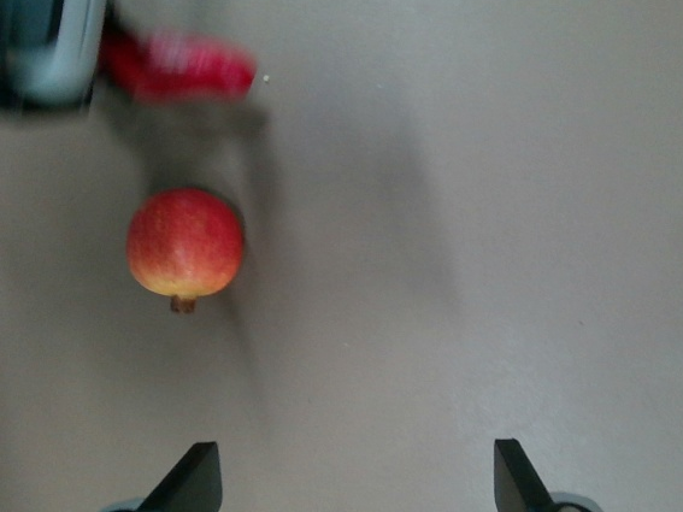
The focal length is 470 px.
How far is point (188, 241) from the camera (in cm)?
30.1
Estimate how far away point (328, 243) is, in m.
0.358
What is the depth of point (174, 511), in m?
0.118
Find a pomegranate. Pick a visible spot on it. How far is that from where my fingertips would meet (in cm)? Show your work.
Where the fingertips would meet: at (357, 452), depth ≈ 16.4 cm
Pomegranate: at (186, 235), depth ≈ 30.0 cm
Forward = object depth - fingertip depth = 30.0 - 16.4 = 13.6 cm
Right of the fingertips ≈ -12.0 cm
Down from the fingertips ≈ -9.0 cm
Straight-line distance = sqrt(forward^2 + right^2 + down^2) = sqrt(13.6^2 + (-12.0)^2 + (-9.0)^2) = 20.2 cm
